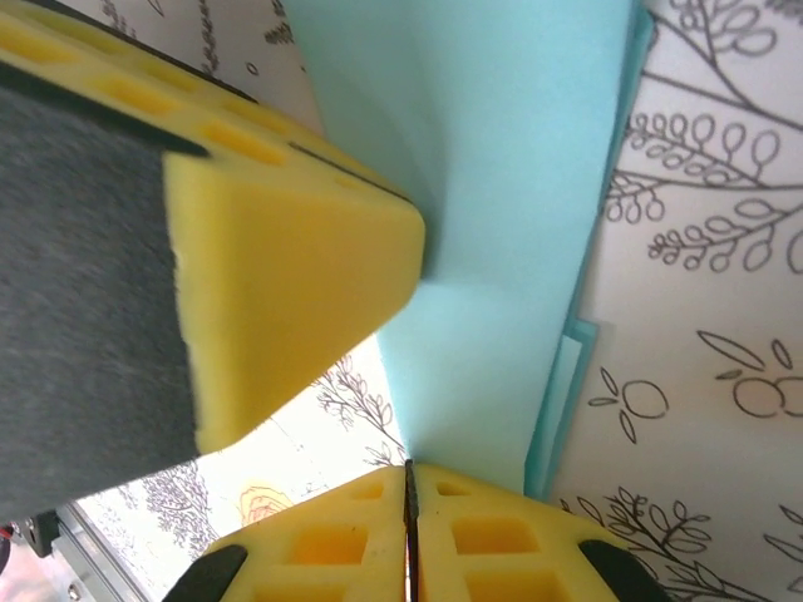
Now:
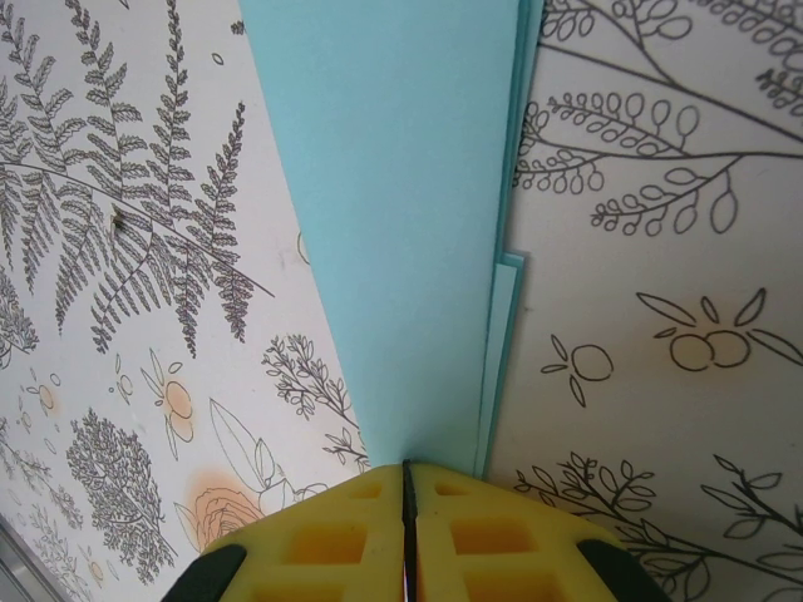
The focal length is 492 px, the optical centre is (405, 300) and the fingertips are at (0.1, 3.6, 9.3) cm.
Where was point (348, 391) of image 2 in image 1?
[388, 408]
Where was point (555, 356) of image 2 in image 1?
[604, 389]
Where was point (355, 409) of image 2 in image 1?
[400, 426]
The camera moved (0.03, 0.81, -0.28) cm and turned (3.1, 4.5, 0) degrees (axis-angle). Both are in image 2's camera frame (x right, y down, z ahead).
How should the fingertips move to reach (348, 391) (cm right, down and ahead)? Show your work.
Match in image 1: (388, 408)
Lens distortion: small
Without the rotation = (388, 408) rotated by (-3.1, -4.5, 0) degrees = (349, 437)
Parallax in y = 437 - 391 = 46 px
Pixels from centre = 437 - 300 = 137 px
Depth = (focal length · move down - pixels from centre · move ahead) / parallax = (492 · 0.81 - 137 · (-0.28)) / 46 = (398.52 - (-38.36)) / 46 = 436.88 / 46 = 9.5 cm
Right of the camera = (x - centre x) · depth / focal length = (348 - 405) · 9.5 / 492 = -1.1 cm
Down from the camera = (y - centre y) · depth / focal length = (391 - 300) · 9.5 / 492 = 1.8 cm
From the fingertips = (right, down, depth) - fingertips = (-1.1, 1.8, 9.5) - (0.1, 3.6, 9.3) = (-1.2, -1.8, 0.2) cm
Is that point where the fingertips would close? maybe
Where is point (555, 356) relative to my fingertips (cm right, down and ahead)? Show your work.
Match in image 1: (604, 389)
Lens distortion: small
Without the rotation = (604, 389) rotated by (-3.1, -4.5, 0) degrees = (562, 414)
Parallax in y = 414 - 356 = 58 px
Pixels from centre = 414 - 300 = 114 px
Depth = (focal length · move down - pixels from centre · move ahead) / parallax = (492 · 0.81 - 114 · (-0.28)) / 58 = (398.52 - (-31.92)) / 58 = 430.44 / 58 = 7.4 cm
Right of the camera = (x - centre x) · depth / focal length = (555 - 405) · 7.4 / 492 = 2.3 cm
Down from the camera = (y - centre y) · depth / focal length = (356 - 300) · 7.4 / 492 = 0.8 cm
From the fingertips = (right, down, depth) - fingertips = (2.3, 0.8, 7.4) - (0.1, 3.6, 9.3) = (2.2, -2.8, -1.9) cm
Is that point where the fingertips would close? no
